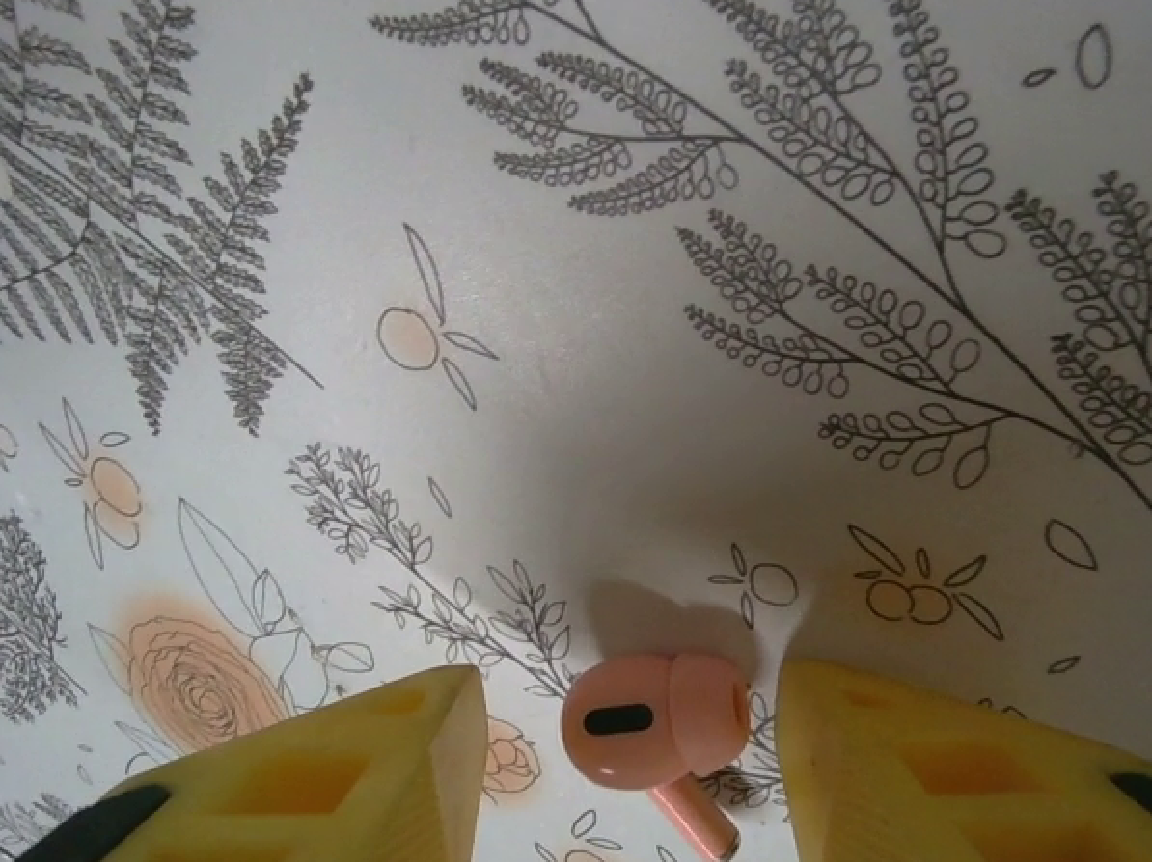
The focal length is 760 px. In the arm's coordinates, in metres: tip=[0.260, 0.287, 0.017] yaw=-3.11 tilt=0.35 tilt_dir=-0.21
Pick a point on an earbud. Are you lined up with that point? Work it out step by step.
Earbud: pixel (653, 724)
Spot straight below the gripper: (632, 697)
Error right in the picture ≈ 0.004 m
Error up in the picture ≈ 0.000 m
Picture right, in the arm's axes = (cos(yaw), sin(yaw)) = (cos(-3.11), sin(-3.11)) = (-1.000, -0.032)
Picture up, in the arm's axes = (-sin(yaw), cos(yaw)) = (0.032, -1.000)
Move = error right · picture right + error up · picture up = 0.004 · (-1.000, -0.032) + 0.000 · (0.032, -1.000) = (-0.004, 0.000) m
Goal = tip + move = (0.260, 0.287) + (-0.004, 0.000) = (0.256, 0.287) m
Distance to move = √((-0.004)² + 0.000²) = 0.004 m
Lined up (within 0.02 m)? 0.004 < 0.02, so yes
